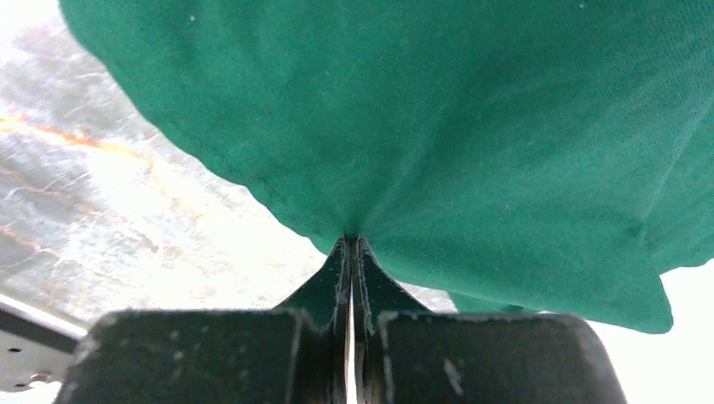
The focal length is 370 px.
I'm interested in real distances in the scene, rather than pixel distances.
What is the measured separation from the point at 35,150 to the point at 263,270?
4.94 inches

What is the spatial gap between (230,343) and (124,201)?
16.5 centimetres

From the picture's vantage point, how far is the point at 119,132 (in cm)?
14.1

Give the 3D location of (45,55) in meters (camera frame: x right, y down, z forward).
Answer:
(-0.101, -0.048, 0.117)

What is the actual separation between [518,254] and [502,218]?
1.14 inches

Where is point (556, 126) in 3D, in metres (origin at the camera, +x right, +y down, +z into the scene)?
(0.087, -0.033, 0.155)

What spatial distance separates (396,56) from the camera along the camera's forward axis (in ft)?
0.44

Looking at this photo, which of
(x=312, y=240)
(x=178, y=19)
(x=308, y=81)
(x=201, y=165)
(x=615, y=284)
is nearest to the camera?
(x=178, y=19)

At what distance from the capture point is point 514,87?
0.478ft

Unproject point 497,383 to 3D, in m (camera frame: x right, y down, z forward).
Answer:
(0.012, 0.015, 0.030)

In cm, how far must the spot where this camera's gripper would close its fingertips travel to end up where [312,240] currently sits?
4.5

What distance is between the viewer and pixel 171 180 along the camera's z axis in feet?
0.53

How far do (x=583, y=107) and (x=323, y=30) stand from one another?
0.11 m

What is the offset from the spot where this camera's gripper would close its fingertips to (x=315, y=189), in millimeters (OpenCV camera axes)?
(-17, -23, 20)

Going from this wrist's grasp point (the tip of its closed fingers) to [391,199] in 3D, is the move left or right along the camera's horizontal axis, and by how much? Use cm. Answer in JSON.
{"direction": "right", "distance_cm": 1.9}

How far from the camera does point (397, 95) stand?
5.68 inches

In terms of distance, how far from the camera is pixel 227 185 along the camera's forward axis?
171mm

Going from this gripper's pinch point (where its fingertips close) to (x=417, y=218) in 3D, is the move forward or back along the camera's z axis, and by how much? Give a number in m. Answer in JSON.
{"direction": "forward", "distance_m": 0.032}

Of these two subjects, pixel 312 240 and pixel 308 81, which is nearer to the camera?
pixel 308 81

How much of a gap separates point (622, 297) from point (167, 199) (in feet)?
0.87

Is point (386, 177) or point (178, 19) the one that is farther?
point (386, 177)

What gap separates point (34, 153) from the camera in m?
0.14

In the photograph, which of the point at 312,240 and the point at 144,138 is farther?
the point at 312,240

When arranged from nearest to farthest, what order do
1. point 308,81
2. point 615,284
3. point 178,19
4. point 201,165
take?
point 178,19 < point 308,81 < point 201,165 < point 615,284

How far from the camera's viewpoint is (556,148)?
16.0 centimetres

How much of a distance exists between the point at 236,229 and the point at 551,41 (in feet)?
0.54

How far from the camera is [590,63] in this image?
140mm
